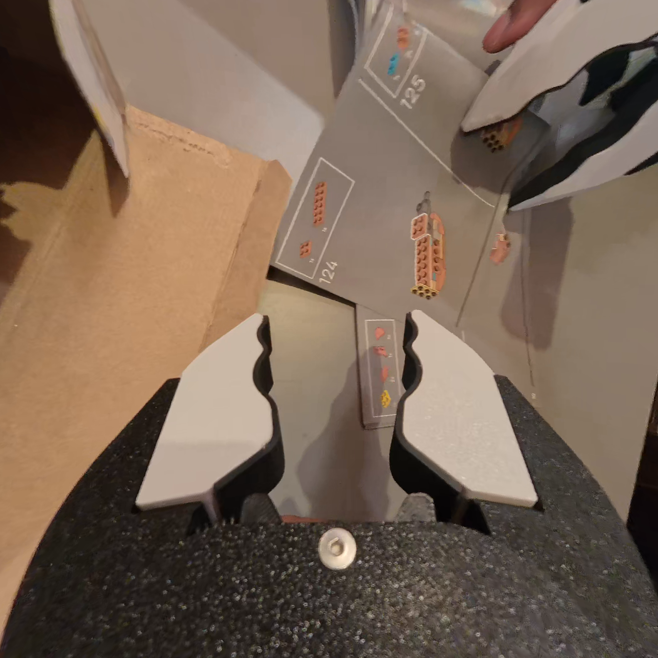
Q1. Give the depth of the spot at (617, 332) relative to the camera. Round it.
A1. 23 cm

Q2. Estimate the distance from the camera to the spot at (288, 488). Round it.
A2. 15 cm

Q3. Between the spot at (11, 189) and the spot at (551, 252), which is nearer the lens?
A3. the spot at (11, 189)

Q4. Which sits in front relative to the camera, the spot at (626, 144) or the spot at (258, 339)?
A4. the spot at (258, 339)

